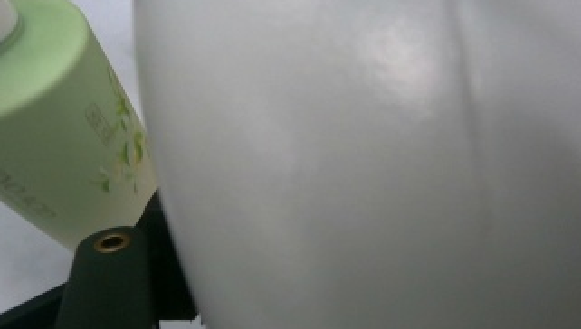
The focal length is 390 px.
The distance separating the surface at (19,203) and the green bottle at (22,111) is roughly 2 inches.
With the surface at (131,152) set to zero depth, the surface at (67,255) sits at 4 inches.
Of the surface at (98,64) and the green bottle at (22,111), the one nearer the lens is the green bottle at (22,111).
For the surface at (46,134) versus the surface at (19,203), closer to the camera is the surface at (46,134).
The Euclidean distance from the surface at (98,64) to the surface at (67,255) measures 8 inches.
The Euclidean distance from the surface at (131,152) to the surface at (46,134) measures 2 inches.
